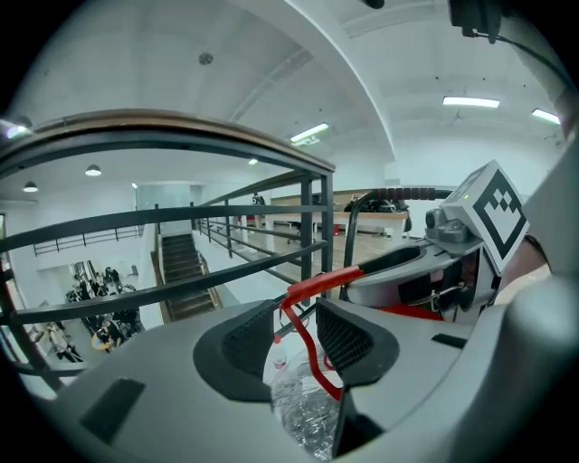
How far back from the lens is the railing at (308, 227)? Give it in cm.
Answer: 83.5 centimeters
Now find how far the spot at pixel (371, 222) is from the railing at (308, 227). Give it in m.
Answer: 0.378 meters
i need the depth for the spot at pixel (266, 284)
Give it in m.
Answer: 1.347 meters
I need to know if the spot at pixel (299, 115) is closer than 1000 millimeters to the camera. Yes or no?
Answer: no
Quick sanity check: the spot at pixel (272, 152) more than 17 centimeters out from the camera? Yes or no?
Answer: yes
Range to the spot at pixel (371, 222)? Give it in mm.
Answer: 741 millimeters
